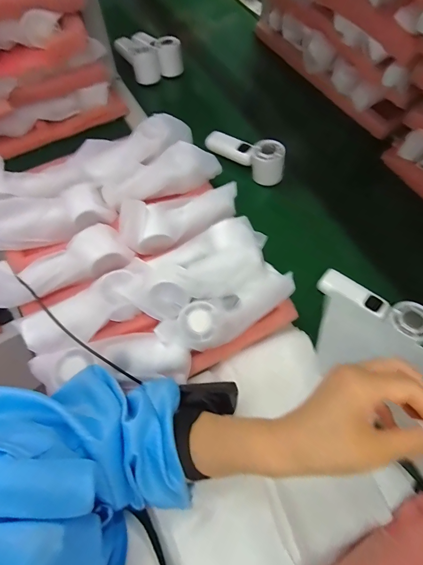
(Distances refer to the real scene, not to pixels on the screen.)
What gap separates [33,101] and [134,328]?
48.2cm

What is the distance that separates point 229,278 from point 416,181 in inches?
16.34

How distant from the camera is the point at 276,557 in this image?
336 millimetres

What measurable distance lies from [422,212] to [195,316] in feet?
1.781

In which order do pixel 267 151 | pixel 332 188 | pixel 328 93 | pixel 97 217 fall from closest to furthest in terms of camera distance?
pixel 97 217, pixel 267 151, pixel 328 93, pixel 332 188

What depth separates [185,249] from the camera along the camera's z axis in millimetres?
437

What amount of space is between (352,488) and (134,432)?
30.0cm

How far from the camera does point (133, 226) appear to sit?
445 millimetres

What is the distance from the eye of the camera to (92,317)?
0.395m

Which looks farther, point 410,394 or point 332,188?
point 332,188

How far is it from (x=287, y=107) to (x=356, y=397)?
30.92 inches

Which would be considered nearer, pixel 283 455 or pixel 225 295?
pixel 283 455

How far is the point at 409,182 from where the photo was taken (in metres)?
0.565

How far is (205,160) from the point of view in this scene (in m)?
0.491

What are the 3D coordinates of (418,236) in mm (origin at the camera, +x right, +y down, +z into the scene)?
(428, -95, 647)

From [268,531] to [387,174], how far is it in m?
0.665

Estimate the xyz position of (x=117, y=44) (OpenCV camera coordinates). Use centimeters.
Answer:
(-22.2, -55.9, 73.6)

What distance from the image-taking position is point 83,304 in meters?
0.409

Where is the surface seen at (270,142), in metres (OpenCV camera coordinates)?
(0.101, -0.240, 0.536)

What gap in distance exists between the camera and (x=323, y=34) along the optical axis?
657 millimetres

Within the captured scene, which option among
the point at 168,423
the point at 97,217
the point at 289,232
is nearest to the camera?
the point at 168,423

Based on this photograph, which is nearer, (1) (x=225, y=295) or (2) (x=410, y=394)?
(2) (x=410, y=394)

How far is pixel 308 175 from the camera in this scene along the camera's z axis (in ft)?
2.627
